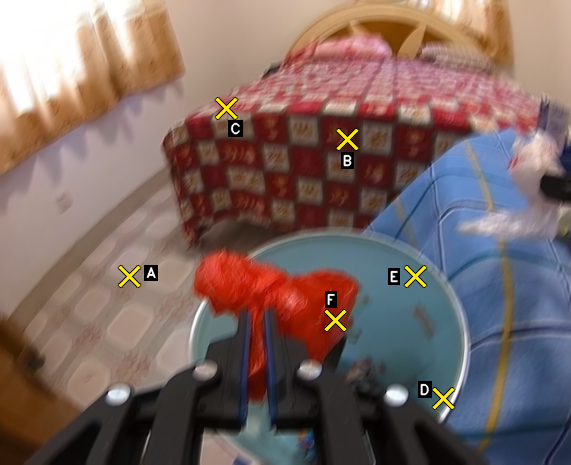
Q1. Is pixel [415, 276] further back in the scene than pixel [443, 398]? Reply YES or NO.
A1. YES

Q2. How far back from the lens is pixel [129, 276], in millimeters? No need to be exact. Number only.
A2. 1148

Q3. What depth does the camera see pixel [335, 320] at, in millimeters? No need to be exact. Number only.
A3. 132

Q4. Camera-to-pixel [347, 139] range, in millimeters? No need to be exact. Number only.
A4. 702

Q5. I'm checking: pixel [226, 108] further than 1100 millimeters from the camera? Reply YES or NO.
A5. NO

